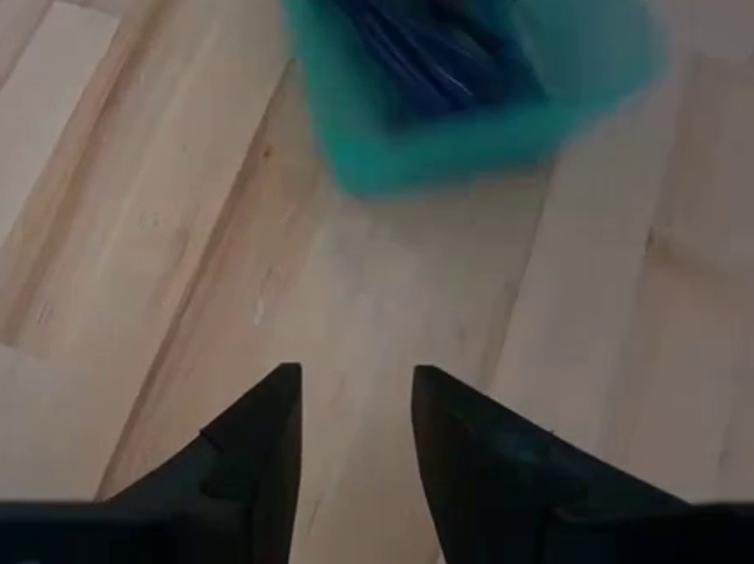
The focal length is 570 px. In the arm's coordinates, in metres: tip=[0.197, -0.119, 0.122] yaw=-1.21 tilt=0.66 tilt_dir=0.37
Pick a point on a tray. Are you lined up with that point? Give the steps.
Tray: pixel (466, 71)
Where the gripper would land if lowered vertically: (337, 439)
Error right in the picture: about 0.064 m
Error up in the picture: about 0.172 m
Picture right, in the arm's axes = (cos(yaw), sin(yaw)) = (cos(-1.21), sin(-1.21)) = (0.353, -0.936)
Picture up, in the arm's axes = (-sin(yaw), cos(yaw)) = (0.936, 0.353)
Move = error right * picture right + error up * picture up = 0.064 * (0.353, -0.936) + 0.172 * (0.936, 0.353) = (0.184, 0.001) m
New position = tip + move = (0.197, -0.119) + (0.184, 0.001) = (0.381, -0.118) m
Distance to move = sqrt(0.184^2 + 0.001^2) = 0.184 m
Lined up (within 0.02 m)? 0.184 >= 0.02, so no
